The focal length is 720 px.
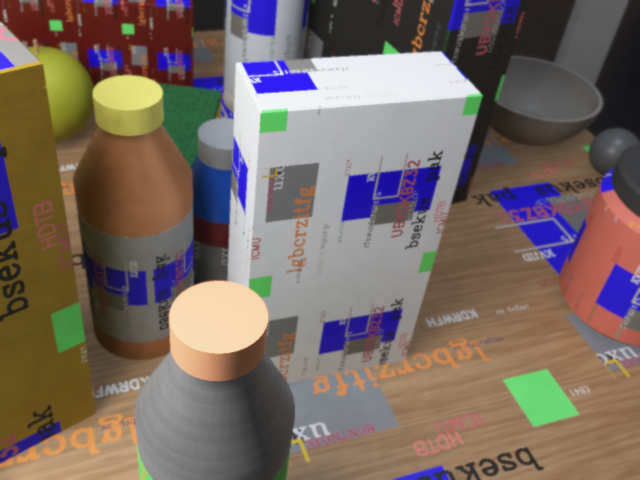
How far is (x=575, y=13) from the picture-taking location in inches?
72.28

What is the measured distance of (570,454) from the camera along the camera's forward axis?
38.4cm

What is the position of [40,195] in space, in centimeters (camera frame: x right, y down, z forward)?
(-10.4, -1.7, 27.1)

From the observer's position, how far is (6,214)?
266 millimetres

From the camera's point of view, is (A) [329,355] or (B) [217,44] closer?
(A) [329,355]

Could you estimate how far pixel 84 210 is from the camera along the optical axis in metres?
0.339

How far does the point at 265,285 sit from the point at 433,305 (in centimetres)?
15.3

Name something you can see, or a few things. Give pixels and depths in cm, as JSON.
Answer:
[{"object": "bottle", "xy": [215, 394], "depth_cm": 22.4}]

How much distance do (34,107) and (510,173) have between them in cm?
41.4

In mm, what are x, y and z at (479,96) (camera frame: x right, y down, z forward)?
(67, -60, 305)

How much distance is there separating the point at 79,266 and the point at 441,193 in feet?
0.775

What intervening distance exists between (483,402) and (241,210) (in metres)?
0.180

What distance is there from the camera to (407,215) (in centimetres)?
33.9

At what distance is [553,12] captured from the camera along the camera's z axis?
2473mm

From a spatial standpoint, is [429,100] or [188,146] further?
[188,146]

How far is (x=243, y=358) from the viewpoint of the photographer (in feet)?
0.710

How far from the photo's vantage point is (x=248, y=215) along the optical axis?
31.8 centimetres

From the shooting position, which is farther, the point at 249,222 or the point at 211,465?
the point at 249,222
